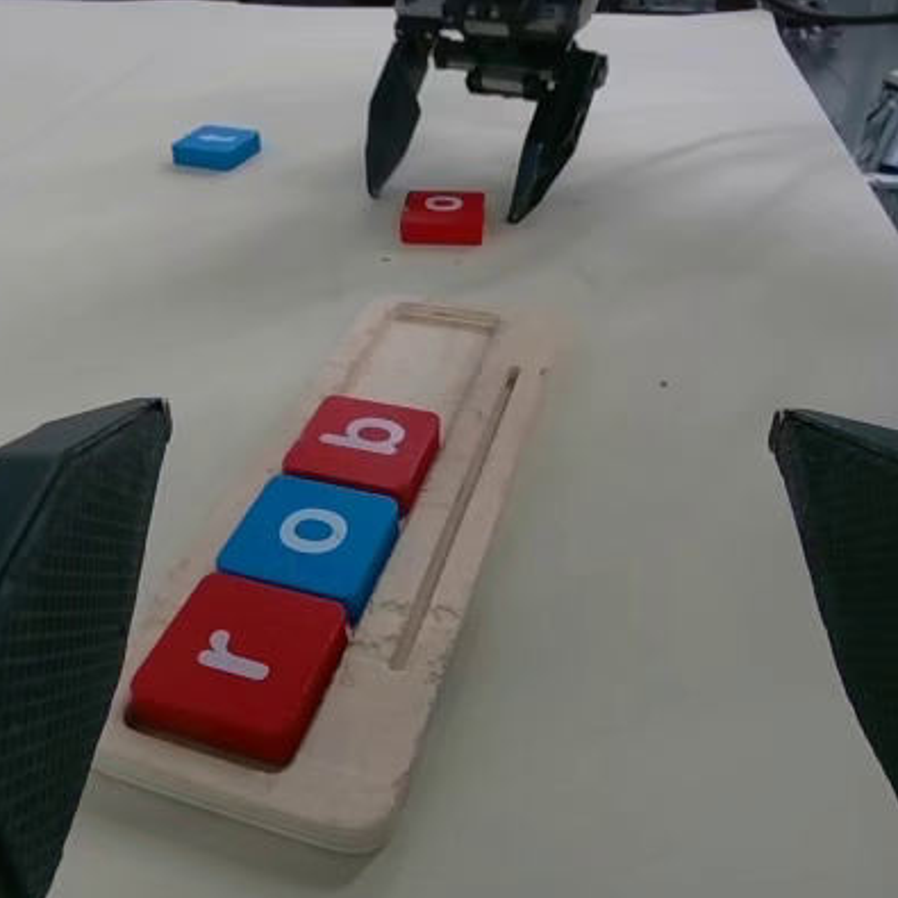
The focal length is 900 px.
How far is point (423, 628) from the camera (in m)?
0.16
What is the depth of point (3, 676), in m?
0.06
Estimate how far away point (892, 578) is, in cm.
7.8
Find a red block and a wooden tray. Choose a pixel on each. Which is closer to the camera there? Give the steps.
Red block: pixel (235, 680), depth ~ 14.2 cm
Wooden tray: pixel (467, 364), depth ~ 24.3 cm
Depths: 14.2 < 24.3
Closer: red block
